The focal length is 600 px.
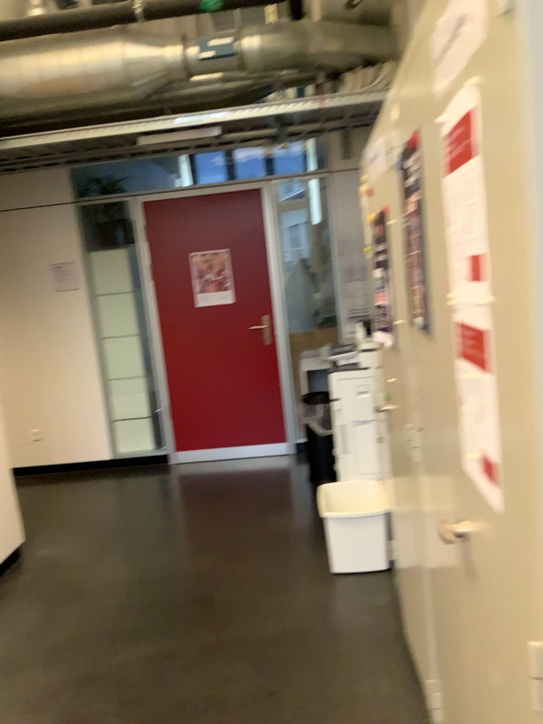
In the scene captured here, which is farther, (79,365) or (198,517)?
(79,365)

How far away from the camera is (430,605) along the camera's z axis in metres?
1.72

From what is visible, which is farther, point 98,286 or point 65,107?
point 98,286

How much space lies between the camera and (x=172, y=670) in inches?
89.4

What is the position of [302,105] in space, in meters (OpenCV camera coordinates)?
(0.18, -1.40, 3.37)

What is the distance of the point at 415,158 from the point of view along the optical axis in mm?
1275

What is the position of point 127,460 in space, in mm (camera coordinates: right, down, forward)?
(-1189, 889, 4977)

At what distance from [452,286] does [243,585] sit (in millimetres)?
2242

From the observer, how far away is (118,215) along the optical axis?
15.8 feet

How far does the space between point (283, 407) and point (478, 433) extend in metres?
3.88

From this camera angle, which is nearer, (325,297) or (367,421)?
(367,421)

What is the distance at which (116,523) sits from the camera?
3768 millimetres

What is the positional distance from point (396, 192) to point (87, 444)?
12.8 feet

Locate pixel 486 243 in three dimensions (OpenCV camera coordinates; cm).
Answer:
(28, -14, 78)

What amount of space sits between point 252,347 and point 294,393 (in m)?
0.50

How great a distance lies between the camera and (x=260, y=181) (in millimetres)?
4531

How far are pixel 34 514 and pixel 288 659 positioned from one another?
7.83 ft

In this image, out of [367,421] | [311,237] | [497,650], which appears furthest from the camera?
[311,237]

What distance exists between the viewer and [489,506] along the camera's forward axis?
35.1 inches

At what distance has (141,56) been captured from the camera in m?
3.31

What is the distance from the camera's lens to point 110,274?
4855 mm

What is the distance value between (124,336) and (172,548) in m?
2.10

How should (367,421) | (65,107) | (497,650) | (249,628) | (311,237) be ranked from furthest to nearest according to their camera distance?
(311,237), (65,107), (367,421), (249,628), (497,650)
